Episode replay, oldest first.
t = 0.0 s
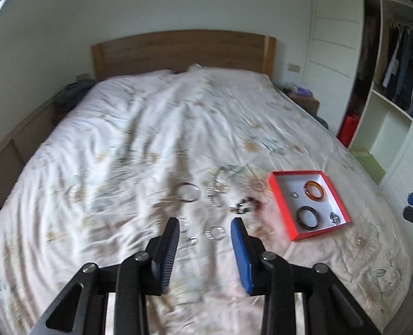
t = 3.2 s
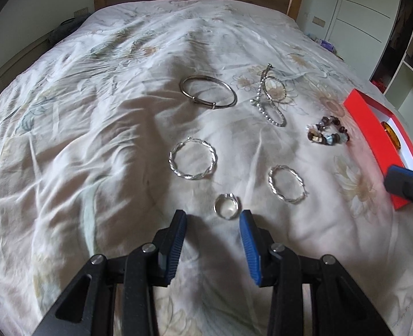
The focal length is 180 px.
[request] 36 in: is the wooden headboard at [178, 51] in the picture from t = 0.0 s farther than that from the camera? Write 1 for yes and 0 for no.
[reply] 1
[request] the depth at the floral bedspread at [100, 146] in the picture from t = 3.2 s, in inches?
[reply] Roughly 4.9 in
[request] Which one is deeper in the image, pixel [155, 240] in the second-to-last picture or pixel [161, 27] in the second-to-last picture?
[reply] Pixel [161, 27] in the second-to-last picture
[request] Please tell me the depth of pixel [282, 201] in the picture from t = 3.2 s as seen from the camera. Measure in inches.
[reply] Roughly 5.3 in
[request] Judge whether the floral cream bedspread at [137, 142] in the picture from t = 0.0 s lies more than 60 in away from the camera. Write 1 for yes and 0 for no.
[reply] 0
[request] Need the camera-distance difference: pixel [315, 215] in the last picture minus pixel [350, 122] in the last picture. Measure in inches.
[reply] Roughly -3.3 in
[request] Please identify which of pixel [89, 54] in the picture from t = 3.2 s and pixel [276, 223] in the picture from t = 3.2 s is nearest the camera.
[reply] Pixel [276, 223] in the picture from t = 3.2 s
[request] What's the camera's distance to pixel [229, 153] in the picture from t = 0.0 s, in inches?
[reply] Roughly 24.6 in
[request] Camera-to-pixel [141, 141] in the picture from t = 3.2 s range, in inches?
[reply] Roughly 5.4 in
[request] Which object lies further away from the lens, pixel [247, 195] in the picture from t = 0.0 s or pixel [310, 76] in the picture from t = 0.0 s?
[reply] Pixel [310, 76] in the picture from t = 0.0 s
